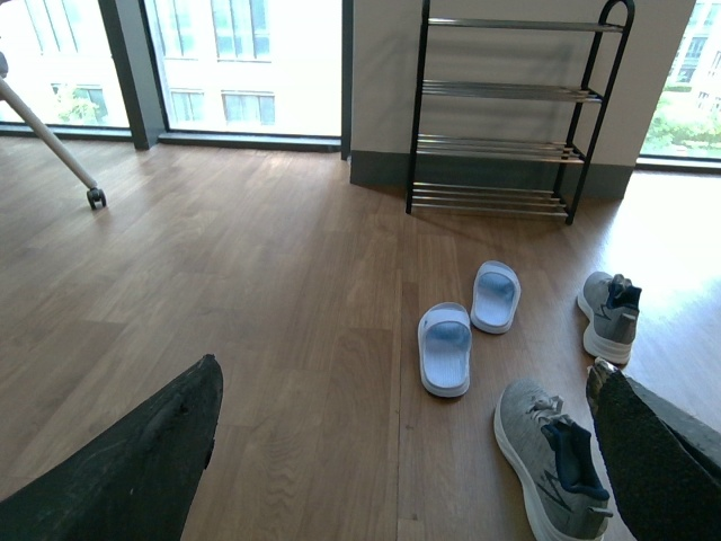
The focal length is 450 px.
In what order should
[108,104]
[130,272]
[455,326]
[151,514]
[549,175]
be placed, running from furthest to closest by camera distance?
[108,104] > [549,175] > [130,272] > [455,326] > [151,514]

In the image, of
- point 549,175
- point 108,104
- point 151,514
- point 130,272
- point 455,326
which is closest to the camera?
point 151,514

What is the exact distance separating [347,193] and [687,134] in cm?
139.1

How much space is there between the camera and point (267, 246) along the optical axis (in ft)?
3.851

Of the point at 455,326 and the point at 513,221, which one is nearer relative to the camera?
the point at 455,326

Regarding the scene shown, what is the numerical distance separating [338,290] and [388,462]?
0.434m

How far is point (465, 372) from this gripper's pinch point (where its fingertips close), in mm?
674

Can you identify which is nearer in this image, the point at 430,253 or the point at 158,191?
the point at 430,253

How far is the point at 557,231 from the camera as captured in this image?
120.7 cm

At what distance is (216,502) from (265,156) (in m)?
1.419

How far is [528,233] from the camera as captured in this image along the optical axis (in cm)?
119.7

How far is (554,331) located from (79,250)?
116.9cm

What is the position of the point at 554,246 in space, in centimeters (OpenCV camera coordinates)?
(49.3, -7.9, 113.8)

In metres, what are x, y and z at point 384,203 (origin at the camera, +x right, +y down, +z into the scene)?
(0.073, -0.224, 1.371)

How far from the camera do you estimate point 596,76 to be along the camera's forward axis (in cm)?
121.4

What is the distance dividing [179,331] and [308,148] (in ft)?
3.666

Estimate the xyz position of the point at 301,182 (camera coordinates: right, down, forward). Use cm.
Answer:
(-20.2, -32.5, 153.8)

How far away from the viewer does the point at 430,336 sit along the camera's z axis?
0.787m

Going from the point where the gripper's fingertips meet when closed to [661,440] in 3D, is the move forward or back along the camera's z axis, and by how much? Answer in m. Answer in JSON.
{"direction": "back", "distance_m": 0.025}

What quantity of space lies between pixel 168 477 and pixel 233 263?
106.8cm

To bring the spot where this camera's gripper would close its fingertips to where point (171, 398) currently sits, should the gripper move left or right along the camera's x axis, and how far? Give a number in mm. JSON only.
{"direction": "left", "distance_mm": 43}

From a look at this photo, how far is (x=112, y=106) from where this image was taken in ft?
6.790

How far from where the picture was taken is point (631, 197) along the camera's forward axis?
1.385 meters

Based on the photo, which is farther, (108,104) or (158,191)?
(108,104)

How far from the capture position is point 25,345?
85.6cm

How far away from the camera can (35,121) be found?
1243 millimetres

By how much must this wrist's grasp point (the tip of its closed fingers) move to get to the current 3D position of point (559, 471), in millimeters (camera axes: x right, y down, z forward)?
(227, 209, 427)
